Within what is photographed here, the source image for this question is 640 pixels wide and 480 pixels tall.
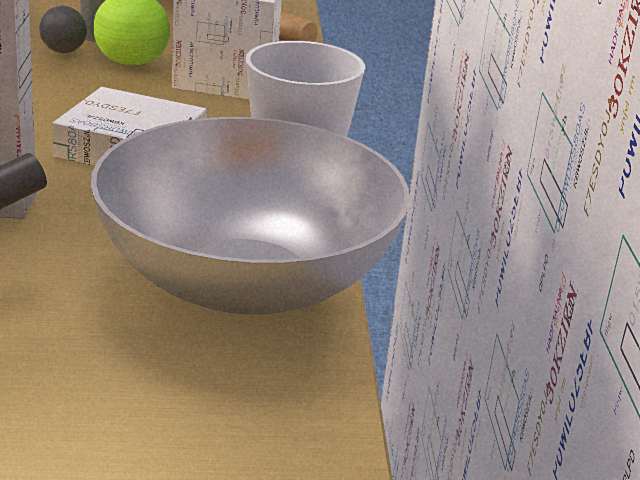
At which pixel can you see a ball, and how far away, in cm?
(63, 29), 97.7 cm

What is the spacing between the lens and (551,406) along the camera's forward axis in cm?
79.4

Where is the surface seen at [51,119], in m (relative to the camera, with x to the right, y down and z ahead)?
(-0.203, -0.091, 0.883)

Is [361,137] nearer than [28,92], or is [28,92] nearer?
[28,92]

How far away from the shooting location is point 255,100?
78.4 centimetres

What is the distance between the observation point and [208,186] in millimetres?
754

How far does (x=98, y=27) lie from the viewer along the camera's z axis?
96.4cm

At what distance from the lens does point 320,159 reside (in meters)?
0.754

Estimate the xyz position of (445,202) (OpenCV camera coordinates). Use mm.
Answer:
(129, -38, 1200)

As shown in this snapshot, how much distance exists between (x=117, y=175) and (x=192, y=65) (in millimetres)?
258

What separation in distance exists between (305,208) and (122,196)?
11.9 centimetres

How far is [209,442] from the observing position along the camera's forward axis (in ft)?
1.876

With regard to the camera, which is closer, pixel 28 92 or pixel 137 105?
pixel 28 92

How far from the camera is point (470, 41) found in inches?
43.81

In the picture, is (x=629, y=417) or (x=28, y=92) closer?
(x=629, y=417)

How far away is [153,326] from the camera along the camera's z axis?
0.655 m

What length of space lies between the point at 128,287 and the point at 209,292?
0.086 metres

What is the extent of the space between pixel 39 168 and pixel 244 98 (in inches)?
12.39
